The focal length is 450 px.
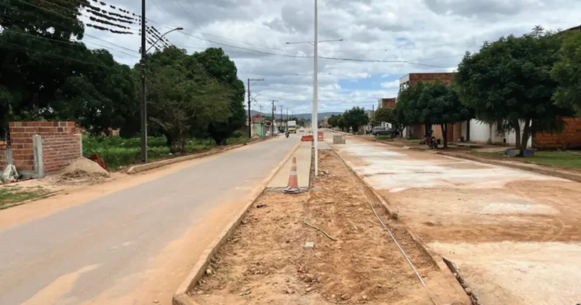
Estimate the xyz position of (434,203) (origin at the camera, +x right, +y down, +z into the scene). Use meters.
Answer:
(3.43, 1.20, 10.76)

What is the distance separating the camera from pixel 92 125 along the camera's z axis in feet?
84.3

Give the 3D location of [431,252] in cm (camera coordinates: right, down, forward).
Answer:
(198, 141, 636)

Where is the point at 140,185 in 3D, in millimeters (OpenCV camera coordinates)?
(-4904, 1076, 14773)

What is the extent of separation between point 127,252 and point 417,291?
4.16m

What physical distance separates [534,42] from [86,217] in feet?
75.1

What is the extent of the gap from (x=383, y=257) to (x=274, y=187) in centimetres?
753

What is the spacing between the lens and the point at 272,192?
513 inches

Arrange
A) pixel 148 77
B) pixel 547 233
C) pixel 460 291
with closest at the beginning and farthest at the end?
pixel 460 291
pixel 547 233
pixel 148 77

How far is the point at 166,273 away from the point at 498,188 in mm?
10396

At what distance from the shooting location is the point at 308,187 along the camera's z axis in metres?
13.9

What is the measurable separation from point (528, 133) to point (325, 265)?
74.1 ft

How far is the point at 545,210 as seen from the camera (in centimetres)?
948

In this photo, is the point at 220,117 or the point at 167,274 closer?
the point at 167,274

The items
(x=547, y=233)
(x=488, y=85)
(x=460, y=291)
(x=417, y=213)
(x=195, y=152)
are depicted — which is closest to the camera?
(x=460, y=291)

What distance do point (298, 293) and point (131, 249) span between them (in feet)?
10.2

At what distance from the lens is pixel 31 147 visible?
15250 mm

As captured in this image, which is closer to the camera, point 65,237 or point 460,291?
point 460,291

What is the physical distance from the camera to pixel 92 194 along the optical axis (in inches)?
504

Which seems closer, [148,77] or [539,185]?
[539,185]

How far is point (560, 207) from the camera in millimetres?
9742

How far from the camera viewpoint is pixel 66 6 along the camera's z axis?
73.9ft

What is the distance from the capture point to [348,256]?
650 centimetres
